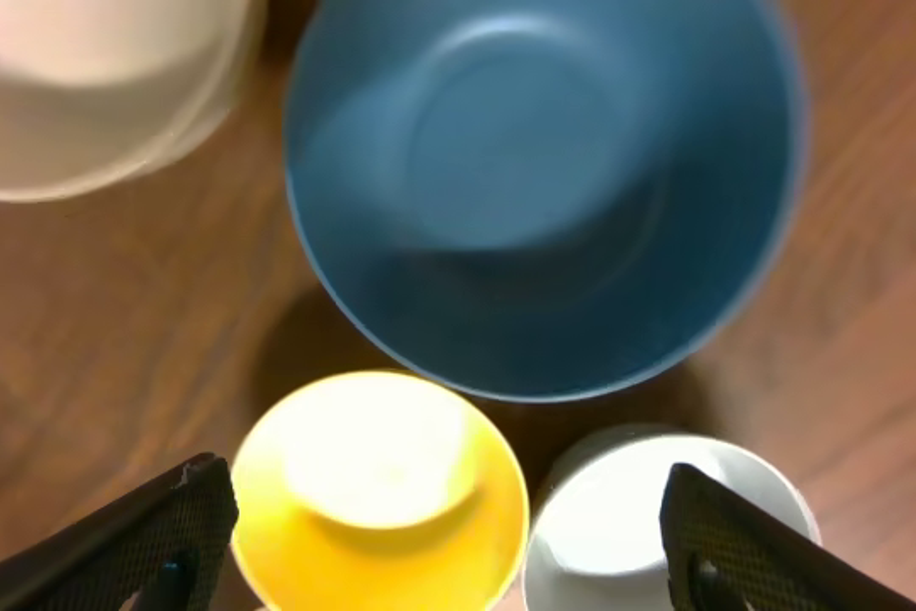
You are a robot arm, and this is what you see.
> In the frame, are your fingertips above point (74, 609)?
yes
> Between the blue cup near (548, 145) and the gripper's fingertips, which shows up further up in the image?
the blue cup near (548, 145)
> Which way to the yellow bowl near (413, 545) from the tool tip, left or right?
left
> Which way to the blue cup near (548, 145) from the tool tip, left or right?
right
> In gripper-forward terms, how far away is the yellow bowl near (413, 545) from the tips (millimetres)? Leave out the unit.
118
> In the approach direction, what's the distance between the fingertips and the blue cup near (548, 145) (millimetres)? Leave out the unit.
173
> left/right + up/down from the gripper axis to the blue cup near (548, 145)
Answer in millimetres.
46 right, 35 up
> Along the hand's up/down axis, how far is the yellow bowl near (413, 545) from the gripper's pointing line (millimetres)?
142 down
